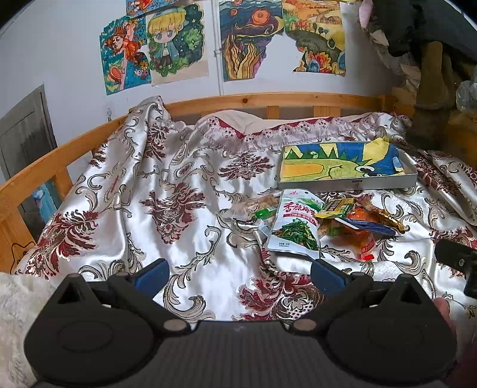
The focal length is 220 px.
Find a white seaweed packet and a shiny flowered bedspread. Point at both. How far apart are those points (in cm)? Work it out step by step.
White seaweed packet: pixel (295, 226), depth ≈ 35.4 cm
Shiny flowered bedspread: pixel (156, 190), depth ≈ 49.7 cm
Gap across the image ≈ 29.8 cm
Depth gap = 49.7 − 35.4 = 14.3 cm
Total distance = √(gap across the image² + depth gap²) = √(29.8² + 14.3²) = 33.1 cm
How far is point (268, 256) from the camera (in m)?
0.33
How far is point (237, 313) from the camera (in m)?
0.26
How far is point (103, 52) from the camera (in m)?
0.70
